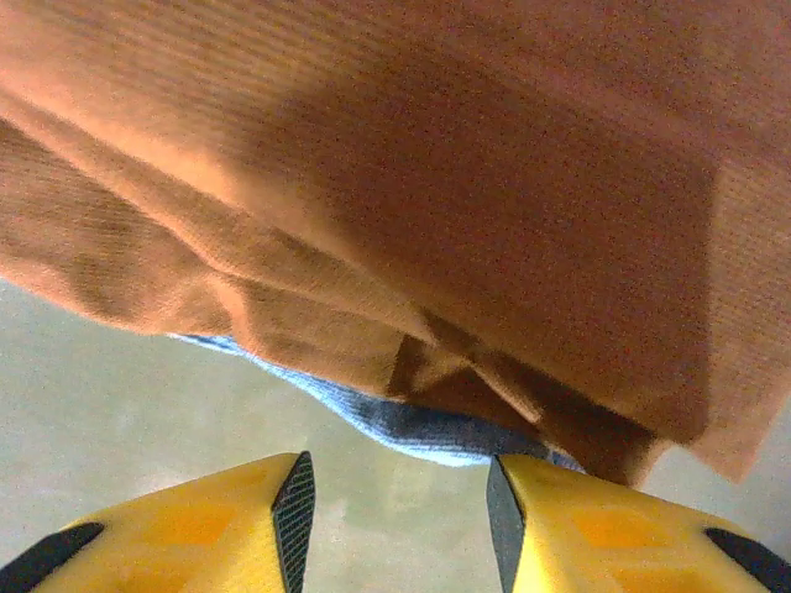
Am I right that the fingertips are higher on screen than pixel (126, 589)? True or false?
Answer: True
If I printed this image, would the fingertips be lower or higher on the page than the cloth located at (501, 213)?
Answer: Lower
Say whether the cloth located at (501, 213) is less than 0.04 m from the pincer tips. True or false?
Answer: False
